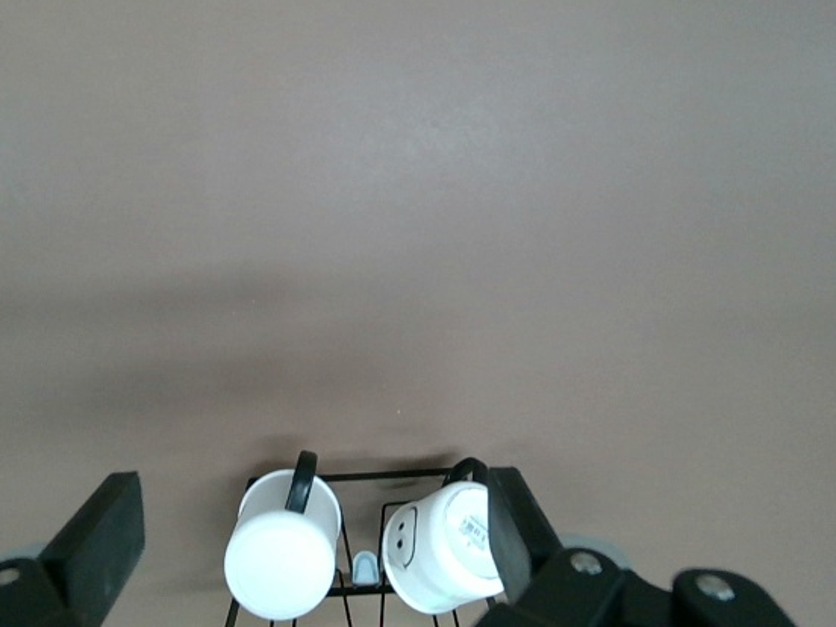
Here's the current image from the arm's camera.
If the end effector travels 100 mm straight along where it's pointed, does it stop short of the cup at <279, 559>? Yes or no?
yes

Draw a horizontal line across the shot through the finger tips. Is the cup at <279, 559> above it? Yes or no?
no

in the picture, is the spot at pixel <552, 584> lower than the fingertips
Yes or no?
yes

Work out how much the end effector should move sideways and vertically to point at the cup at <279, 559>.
left by 45 mm / down by 197 mm

